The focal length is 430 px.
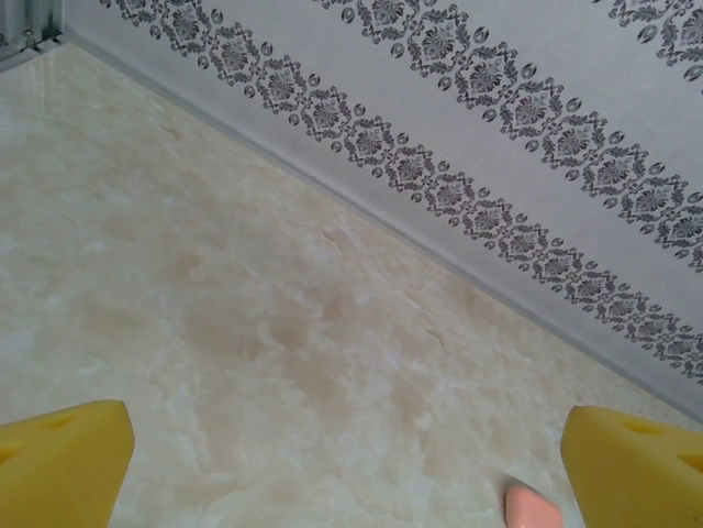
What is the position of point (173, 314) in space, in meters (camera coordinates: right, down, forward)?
(-0.140, 0.038, 0.353)

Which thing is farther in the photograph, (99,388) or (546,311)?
(546,311)

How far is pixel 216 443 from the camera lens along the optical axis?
313 mm

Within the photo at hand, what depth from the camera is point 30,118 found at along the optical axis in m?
0.392

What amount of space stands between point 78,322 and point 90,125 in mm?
216

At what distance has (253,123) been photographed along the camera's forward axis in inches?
21.01

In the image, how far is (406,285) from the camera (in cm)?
51.3

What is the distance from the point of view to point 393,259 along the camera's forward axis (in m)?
0.528

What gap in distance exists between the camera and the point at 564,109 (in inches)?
17.37

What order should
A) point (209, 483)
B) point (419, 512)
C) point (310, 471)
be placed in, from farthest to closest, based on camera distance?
point (419, 512), point (310, 471), point (209, 483)

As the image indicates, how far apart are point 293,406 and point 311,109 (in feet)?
1.094

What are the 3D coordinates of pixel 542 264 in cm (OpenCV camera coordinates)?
(26.5, -0.4, 57.6)

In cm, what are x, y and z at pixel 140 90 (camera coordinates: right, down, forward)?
(-22.9, -19.8, 48.0)

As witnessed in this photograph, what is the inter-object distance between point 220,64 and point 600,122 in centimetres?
41.8

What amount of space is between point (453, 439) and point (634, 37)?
40.7 centimetres

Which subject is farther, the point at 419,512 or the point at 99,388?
the point at 419,512

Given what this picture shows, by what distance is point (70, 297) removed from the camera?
321mm

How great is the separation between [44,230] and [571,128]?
50.5 centimetres

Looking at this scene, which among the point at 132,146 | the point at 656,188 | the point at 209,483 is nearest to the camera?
the point at 209,483

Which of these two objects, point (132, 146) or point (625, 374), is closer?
point (132, 146)

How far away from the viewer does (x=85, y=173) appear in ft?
1.271

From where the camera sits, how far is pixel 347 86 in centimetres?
47.7

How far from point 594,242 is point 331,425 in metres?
0.402
